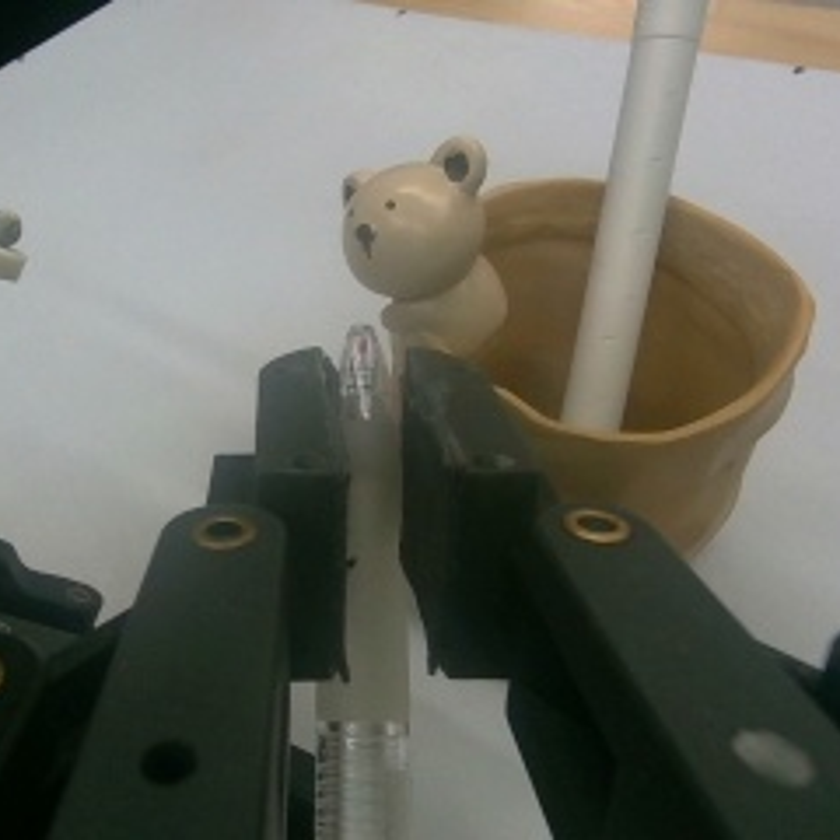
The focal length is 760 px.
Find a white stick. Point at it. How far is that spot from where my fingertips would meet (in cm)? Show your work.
Where the fingertips would meet: at (370, 464), depth ~ 11.2 cm
White stick: at (617, 306), depth ~ 15.6 cm
Forward = object depth - fingertip depth = 15.6 - 11.2 = 4.4 cm
Right of the fingertips ~ 5.4 cm
Down from the fingertips ~ -3.0 cm
Distance = sqrt(forward**2 + right**2 + down**2) = sqrt(4.4**2 + 5.4**2 + (-3.0)**2) = 7.6 cm
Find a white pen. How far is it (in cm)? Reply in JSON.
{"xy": [358, 705], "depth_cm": 7.8}
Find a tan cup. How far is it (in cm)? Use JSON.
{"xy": [729, 306], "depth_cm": 15.4}
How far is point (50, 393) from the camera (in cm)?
26.7
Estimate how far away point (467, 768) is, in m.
0.167
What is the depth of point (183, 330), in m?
0.277
